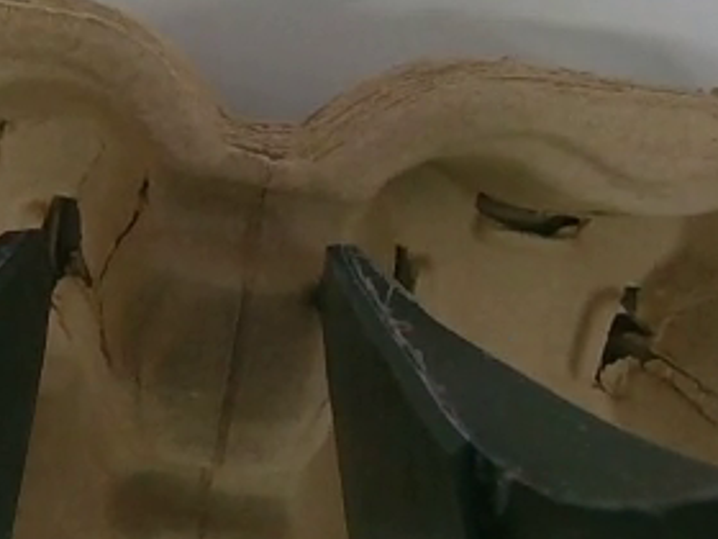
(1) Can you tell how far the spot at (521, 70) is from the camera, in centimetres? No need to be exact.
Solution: 16 centimetres
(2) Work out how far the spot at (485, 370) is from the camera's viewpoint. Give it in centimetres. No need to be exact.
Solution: 10 centimetres
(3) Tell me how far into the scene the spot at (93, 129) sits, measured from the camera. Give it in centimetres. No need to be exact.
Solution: 16 centimetres
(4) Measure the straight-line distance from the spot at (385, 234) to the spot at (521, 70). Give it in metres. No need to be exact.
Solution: 0.04 metres
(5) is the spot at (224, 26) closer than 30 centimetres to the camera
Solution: Yes
